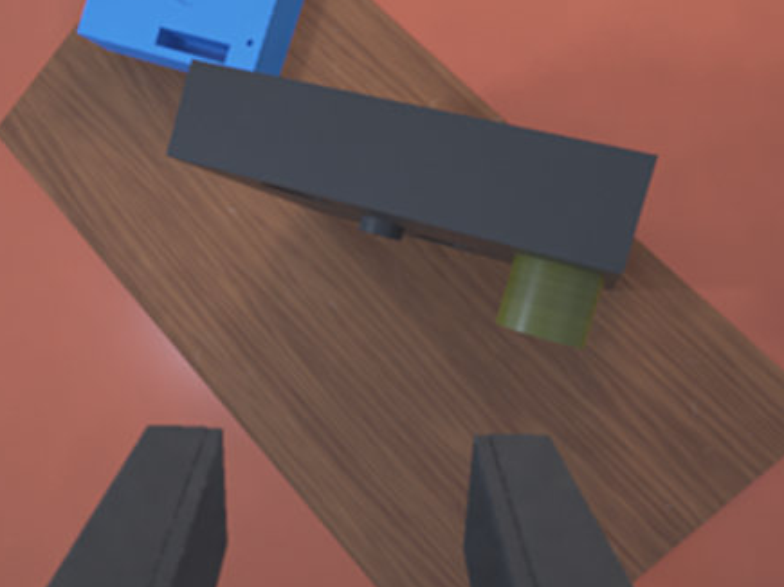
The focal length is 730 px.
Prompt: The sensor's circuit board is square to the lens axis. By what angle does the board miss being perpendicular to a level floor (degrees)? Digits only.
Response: 75

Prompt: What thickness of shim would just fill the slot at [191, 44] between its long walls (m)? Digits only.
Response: 0.014

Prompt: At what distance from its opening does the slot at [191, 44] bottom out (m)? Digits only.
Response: 0.024

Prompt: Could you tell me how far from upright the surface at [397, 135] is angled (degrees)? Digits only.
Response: 90

